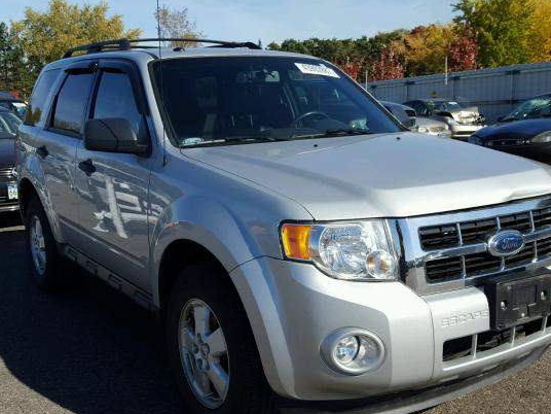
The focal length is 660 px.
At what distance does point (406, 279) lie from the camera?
2506 mm

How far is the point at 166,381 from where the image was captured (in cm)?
372

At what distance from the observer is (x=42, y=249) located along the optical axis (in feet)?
17.8

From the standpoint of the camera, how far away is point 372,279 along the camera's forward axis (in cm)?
248

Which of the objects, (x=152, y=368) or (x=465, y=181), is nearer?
(x=465, y=181)

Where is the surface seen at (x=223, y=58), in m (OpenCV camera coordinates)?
(-0.32, -0.92, 4.11)

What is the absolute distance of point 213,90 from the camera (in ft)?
12.6

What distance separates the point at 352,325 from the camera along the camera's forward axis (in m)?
2.40

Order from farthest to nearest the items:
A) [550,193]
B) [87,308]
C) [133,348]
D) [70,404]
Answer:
[87,308]
[133,348]
[70,404]
[550,193]

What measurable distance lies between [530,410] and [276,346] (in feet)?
4.79

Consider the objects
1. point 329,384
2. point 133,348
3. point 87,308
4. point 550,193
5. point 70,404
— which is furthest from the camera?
point 87,308

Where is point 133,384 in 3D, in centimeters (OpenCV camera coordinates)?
(-78, 98, 369)

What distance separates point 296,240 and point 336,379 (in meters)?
0.53

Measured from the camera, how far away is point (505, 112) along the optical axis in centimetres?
2610

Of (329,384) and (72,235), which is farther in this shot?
(72,235)

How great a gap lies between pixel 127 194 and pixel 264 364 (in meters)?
1.47

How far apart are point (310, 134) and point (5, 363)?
2.30m

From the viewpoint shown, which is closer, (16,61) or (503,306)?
(503,306)

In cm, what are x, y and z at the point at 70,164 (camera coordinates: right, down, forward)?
(-137, -28, 447)

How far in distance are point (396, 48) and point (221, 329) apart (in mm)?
67289

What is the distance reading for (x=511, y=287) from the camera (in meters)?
2.60

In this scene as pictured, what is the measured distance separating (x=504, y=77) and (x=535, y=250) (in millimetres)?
25626

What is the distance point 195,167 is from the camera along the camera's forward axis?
314 cm
